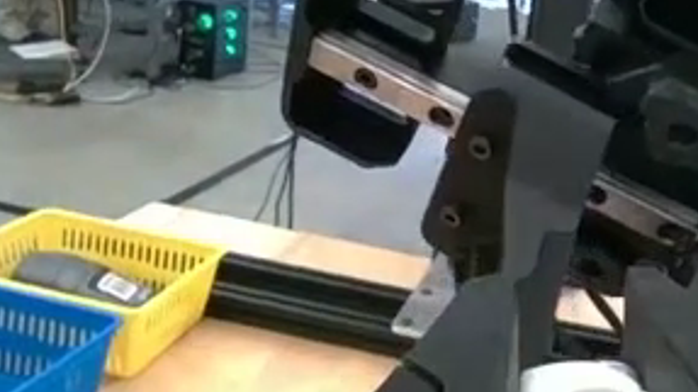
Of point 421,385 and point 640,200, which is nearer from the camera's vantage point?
point 421,385

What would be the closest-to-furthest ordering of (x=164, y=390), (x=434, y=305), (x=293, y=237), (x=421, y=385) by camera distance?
(x=421, y=385) → (x=164, y=390) → (x=434, y=305) → (x=293, y=237)

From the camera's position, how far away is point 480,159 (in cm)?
16.9

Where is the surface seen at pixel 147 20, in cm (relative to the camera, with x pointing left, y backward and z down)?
(118.0, -497.3, -105.5)

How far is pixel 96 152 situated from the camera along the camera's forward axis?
3640mm

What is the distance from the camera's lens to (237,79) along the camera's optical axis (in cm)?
511.8

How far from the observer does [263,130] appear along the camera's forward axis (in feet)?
13.655

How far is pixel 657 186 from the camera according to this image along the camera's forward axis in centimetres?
17.4

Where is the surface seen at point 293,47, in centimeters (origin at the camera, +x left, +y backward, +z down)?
(1.3, -19.1, -3.5)

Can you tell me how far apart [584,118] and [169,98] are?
4.557 metres

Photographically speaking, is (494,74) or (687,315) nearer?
(687,315)

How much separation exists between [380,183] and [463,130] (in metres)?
3.368

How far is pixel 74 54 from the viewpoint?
15.348 ft

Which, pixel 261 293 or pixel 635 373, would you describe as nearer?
pixel 635 373

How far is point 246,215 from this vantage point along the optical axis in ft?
10.216

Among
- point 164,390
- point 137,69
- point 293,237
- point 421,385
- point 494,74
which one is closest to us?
point 421,385

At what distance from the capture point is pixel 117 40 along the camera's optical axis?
4.962m

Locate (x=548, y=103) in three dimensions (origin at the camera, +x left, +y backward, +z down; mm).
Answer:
(-41, -156, -19)

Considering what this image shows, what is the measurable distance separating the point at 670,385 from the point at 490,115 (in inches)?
3.66

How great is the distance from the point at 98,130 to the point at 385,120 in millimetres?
3923

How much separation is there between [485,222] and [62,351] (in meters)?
0.405

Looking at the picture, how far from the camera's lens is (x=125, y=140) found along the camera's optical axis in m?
3.816

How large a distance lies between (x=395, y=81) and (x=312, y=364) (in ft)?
1.347
